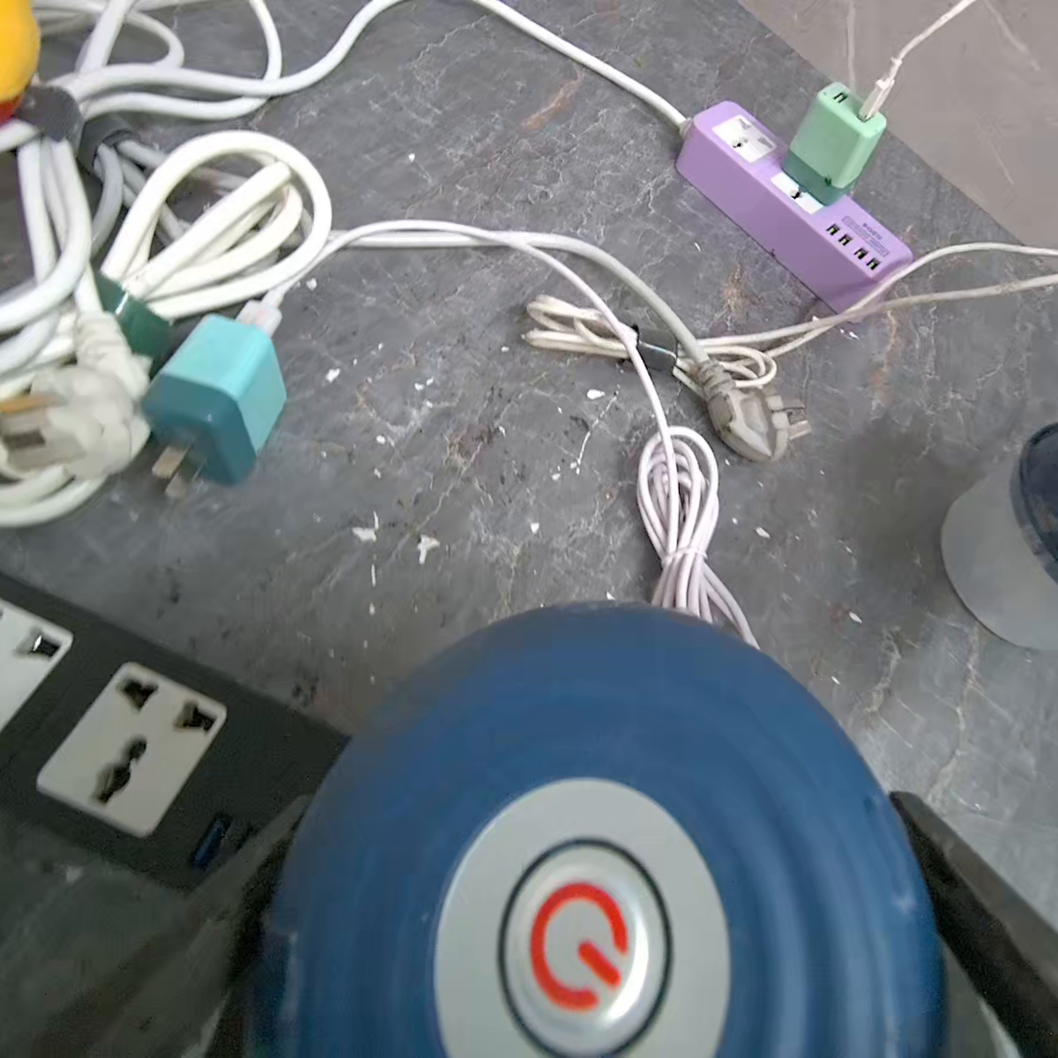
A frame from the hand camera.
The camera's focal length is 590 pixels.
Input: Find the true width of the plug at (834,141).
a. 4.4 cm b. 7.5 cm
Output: a.
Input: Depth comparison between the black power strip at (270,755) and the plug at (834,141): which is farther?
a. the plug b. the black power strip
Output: a.
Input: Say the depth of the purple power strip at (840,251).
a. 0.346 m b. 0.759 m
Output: a.
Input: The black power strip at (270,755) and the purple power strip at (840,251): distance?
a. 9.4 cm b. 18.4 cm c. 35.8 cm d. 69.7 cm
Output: c.
